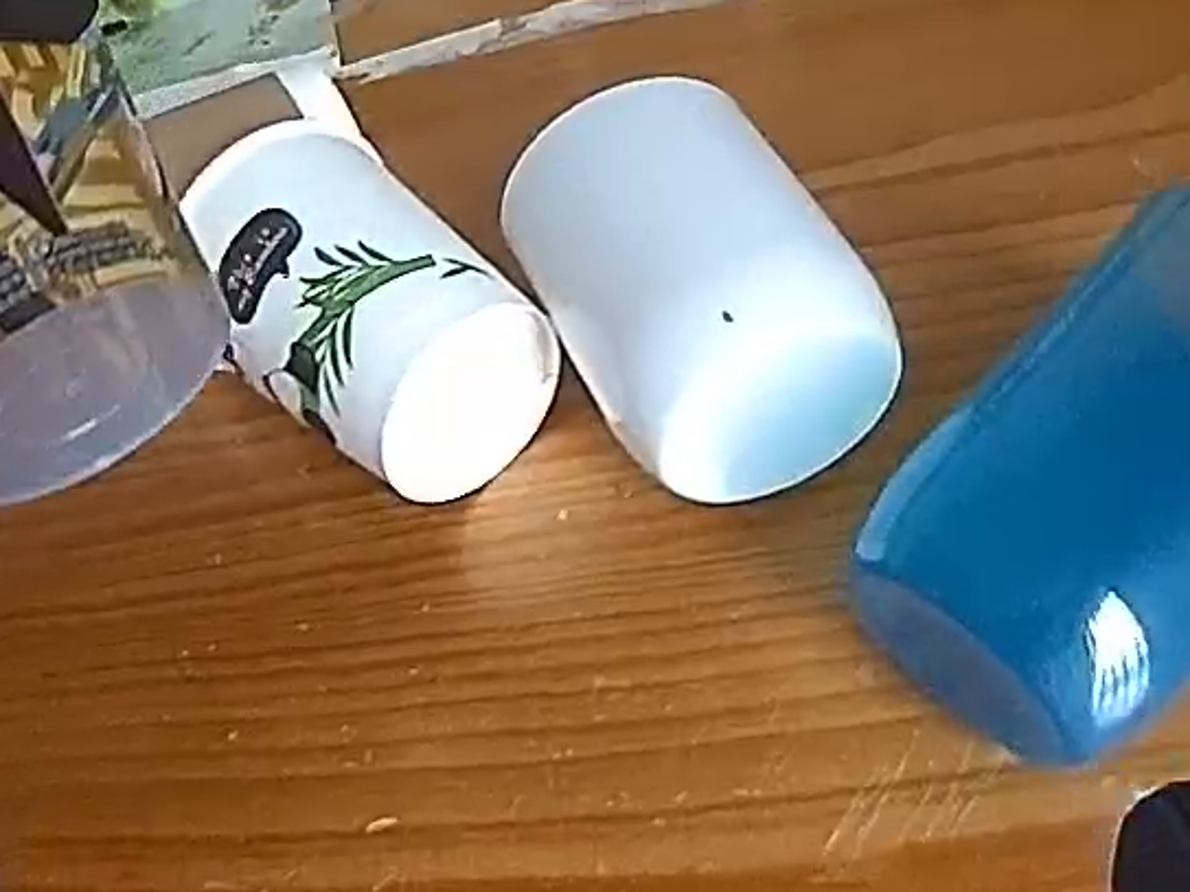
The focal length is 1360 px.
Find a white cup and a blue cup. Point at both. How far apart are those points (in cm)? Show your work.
White cup: pixel (726, 327), depth ≈ 26.0 cm
Blue cup: pixel (1103, 516), depth ≈ 20.4 cm
Gap in the image plane ≈ 6.4 cm
Depth gap = 26.0 - 20.4 = 5.6 cm
Distance = √(gap in the image plane² + depth gap²) = √(6.4² + 5.6²) = 8.5 cm
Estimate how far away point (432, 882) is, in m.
0.264
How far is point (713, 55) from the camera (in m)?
0.404
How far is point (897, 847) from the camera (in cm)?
23.7
